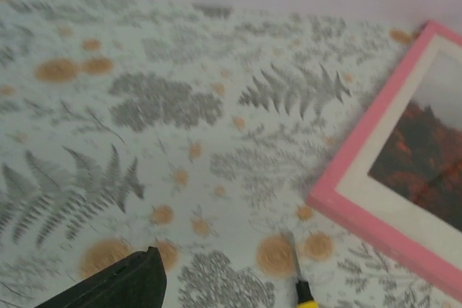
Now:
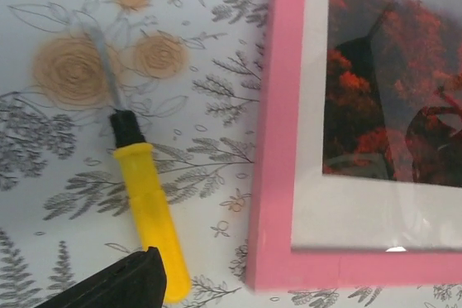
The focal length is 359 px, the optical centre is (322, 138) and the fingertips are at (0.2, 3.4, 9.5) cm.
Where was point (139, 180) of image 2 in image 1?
out of view
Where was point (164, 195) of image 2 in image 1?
out of view
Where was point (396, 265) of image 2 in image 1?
out of view
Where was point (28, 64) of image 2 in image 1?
[254, 252]
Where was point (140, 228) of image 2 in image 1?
out of view
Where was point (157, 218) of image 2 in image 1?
out of view
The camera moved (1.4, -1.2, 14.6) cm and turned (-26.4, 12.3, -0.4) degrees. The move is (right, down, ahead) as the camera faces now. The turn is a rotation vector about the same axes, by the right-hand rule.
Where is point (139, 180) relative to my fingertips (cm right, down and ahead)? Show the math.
Match in image 1: out of view, so can't triangulate
Depth ≈ 17.7 cm
Right of the camera = (x − centre x) × depth ÷ focal length = (139 − 322) × 17.7 ÷ 359 = -9.0 cm
Down from the camera = (y − centre y) × depth ÷ focal length = (180 − 138) × 17.7 ÷ 359 = 2.1 cm
Offset = (right, down, depth) − fingertips = (-9.0, 2.1, 17.7) − (0.2, 3.4, 9.5) = (-9.2, -1.3, 8.2) cm
Would closing now pinch that exact spot? no
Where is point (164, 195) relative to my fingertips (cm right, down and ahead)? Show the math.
Match in image 1: out of view, so can't triangulate
Depth ≈ 18.3 cm
Right of the camera = (x − centre x) × depth ÷ focal length = (164 − 322) × 18.3 ÷ 359 = -8.1 cm
Down from the camera = (y − centre y) × depth ÷ focal length = (195 − 138) × 18.3 ÷ 359 = 2.9 cm
Offset = (right, down, depth) − fingertips = (-8.1, 2.9, 18.3) − (0.2, 3.4, 9.5) = (-8.3, -0.5, 8.8) cm
Would closing now pinch that exact spot? no
